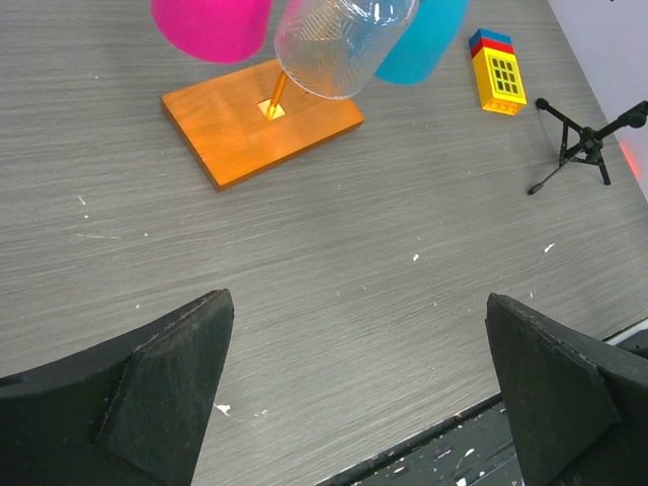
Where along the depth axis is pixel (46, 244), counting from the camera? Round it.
17 inches
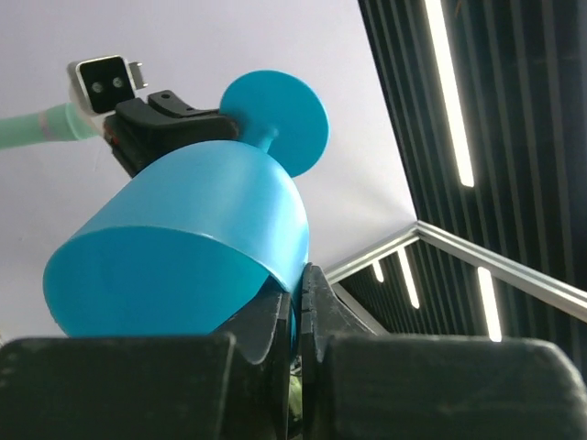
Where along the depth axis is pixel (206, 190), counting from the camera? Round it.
5 inches
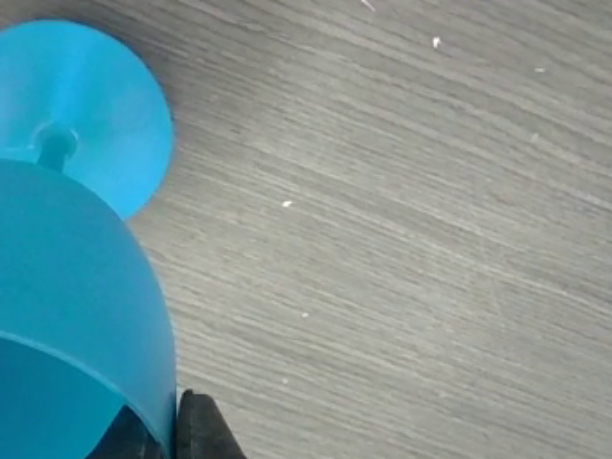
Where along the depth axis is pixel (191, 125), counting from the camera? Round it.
11 inches
